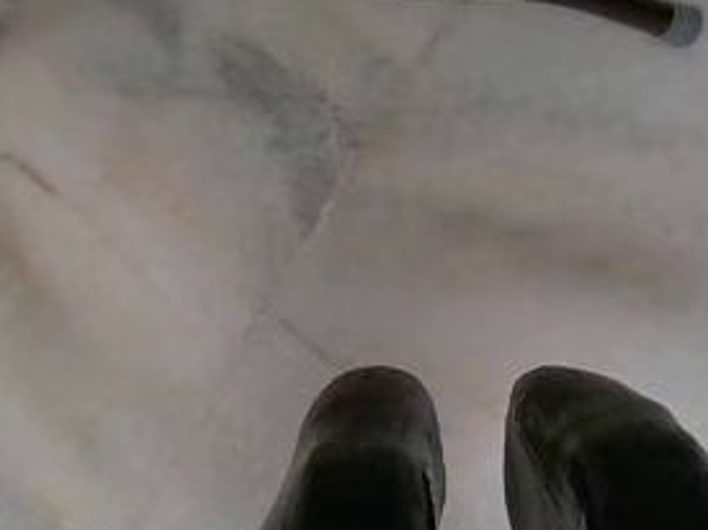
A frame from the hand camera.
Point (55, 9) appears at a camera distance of 30.8 inches.
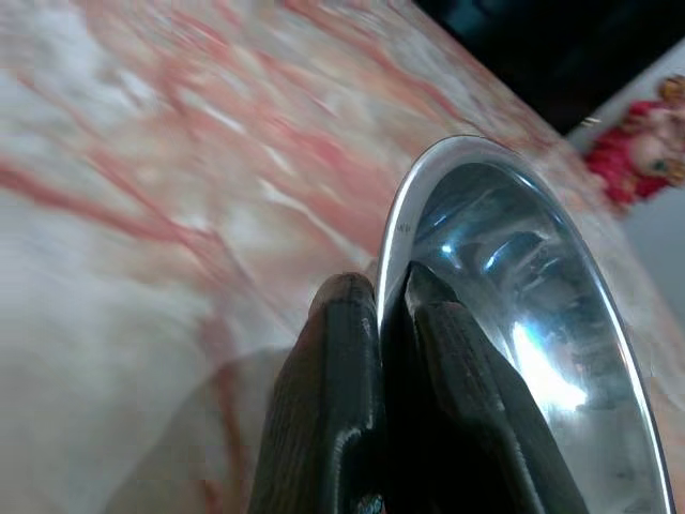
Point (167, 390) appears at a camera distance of 5.1 inches.
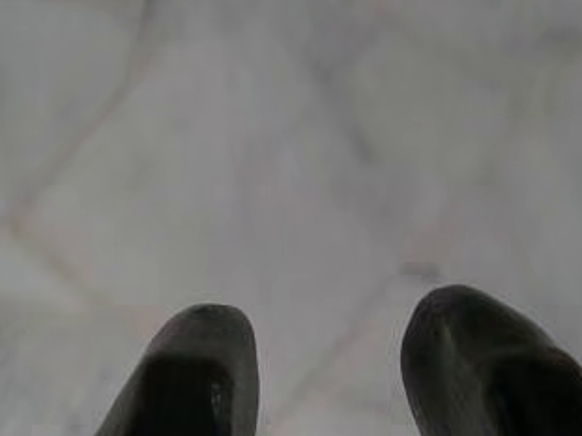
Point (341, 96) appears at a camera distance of 29.6 inches.
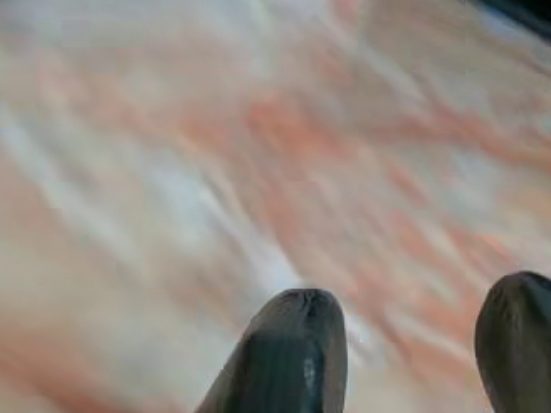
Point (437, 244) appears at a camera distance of 12.9 inches.
